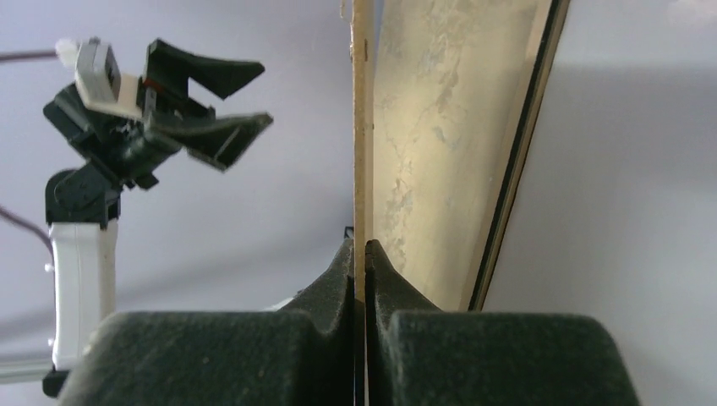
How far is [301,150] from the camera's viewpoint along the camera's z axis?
773 mm

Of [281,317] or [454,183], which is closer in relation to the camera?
[281,317]

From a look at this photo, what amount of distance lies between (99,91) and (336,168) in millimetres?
501

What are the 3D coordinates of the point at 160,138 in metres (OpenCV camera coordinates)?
(-0.232, -0.080, 0.412)

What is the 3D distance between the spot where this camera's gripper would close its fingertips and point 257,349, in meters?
0.12

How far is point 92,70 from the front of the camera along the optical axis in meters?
0.33

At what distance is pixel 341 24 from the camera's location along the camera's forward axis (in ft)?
2.35

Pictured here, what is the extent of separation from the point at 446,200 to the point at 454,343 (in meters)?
0.45

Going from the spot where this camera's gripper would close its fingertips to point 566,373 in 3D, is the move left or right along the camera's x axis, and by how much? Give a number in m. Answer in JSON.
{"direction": "right", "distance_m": 0.019}

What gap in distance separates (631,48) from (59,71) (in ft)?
2.62

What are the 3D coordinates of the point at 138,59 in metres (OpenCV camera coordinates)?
(-0.398, -0.262, 0.636)

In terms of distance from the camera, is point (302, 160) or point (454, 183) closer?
point (454, 183)

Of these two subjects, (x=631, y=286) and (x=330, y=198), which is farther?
(x=330, y=198)

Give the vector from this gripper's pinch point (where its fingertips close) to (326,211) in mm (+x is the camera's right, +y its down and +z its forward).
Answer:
(-86, -9, 686)

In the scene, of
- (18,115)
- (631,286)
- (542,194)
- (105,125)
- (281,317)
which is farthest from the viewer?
(18,115)

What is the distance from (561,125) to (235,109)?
592mm

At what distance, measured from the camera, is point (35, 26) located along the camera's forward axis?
1.911ft

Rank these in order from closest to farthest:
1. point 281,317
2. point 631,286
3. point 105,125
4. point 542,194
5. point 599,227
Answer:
1. point 281,317
2. point 631,286
3. point 599,227
4. point 542,194
5. point 105,125

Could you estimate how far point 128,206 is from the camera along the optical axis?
2.325 feet

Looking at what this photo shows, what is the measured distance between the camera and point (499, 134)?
0.38m

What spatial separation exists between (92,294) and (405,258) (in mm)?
418

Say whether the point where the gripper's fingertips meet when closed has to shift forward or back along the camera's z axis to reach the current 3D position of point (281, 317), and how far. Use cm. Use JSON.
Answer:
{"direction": "back", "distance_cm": 11.6}

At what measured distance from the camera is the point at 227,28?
0.66m

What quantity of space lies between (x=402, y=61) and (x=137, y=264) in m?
0.66

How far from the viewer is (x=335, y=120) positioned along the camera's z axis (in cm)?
77.5

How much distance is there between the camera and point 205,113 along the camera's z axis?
1.504ft

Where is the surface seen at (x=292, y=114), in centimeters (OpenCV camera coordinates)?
(-14.8, -19.2, 74.4)
